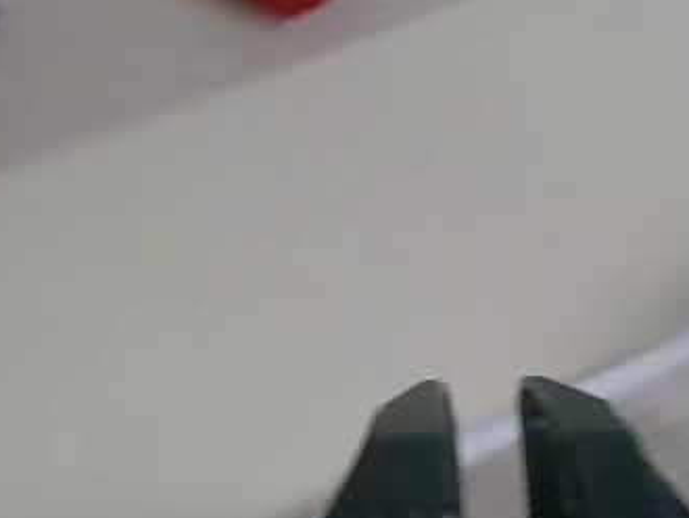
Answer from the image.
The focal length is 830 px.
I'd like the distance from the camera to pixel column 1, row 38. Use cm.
About 47.1 centimetres
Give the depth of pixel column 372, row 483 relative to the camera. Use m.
About 0.073 metres
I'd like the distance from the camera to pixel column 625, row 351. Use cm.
About 23.2 centimetres
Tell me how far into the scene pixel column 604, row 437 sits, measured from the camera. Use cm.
About 7.6 centimetres
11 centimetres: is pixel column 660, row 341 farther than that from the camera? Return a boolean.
True
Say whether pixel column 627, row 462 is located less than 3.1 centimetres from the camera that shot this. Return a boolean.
False
